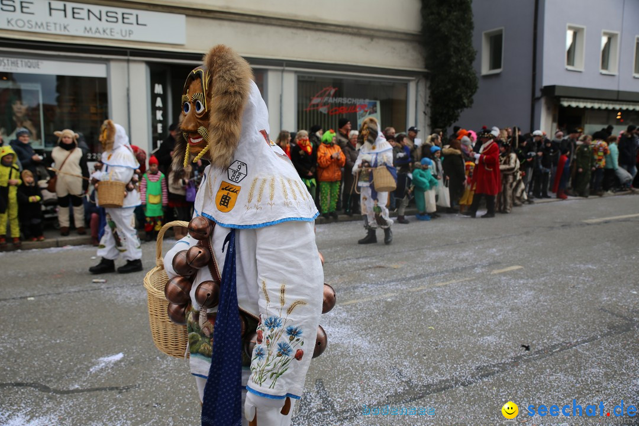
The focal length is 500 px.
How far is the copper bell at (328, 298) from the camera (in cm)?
201.8
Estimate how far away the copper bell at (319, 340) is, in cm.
191.4
